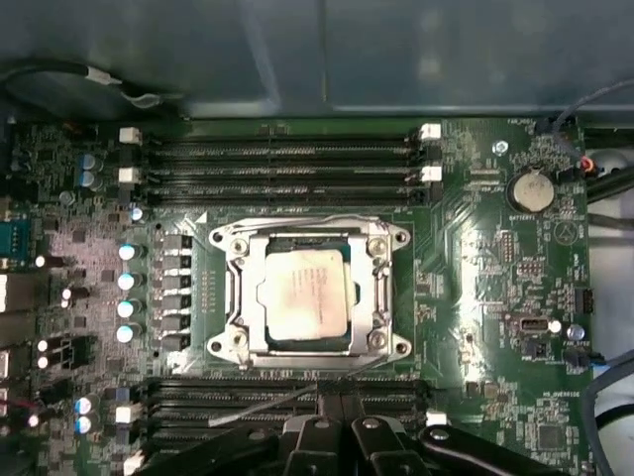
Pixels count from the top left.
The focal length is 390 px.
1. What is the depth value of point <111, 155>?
about 0.208 m
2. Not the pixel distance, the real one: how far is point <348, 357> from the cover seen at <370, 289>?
about 0.036 m
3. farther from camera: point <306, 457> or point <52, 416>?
point <52, 416>
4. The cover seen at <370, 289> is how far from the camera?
about 0.193 m
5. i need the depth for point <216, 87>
about 0.183 m
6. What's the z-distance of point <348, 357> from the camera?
about 0.196 m
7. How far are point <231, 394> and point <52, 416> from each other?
about 0.094 m
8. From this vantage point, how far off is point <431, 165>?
about 0.186 m
